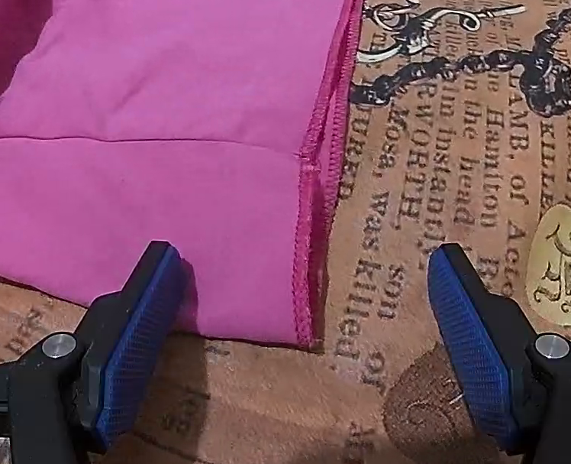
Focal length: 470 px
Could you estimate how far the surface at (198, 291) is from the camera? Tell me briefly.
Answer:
Looks like 12.0 centimeters.
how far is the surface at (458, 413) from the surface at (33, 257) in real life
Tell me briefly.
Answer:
Around 12.0 centimeters.
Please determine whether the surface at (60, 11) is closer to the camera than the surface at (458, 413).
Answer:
no
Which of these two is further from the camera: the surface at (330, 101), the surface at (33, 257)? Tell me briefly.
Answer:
The farther one is the surface at (330, 101).
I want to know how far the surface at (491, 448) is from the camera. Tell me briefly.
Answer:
Roughly 9.8 centimeters from the viewpoint.
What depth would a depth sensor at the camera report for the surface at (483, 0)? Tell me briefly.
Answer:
18.1 centimeters.
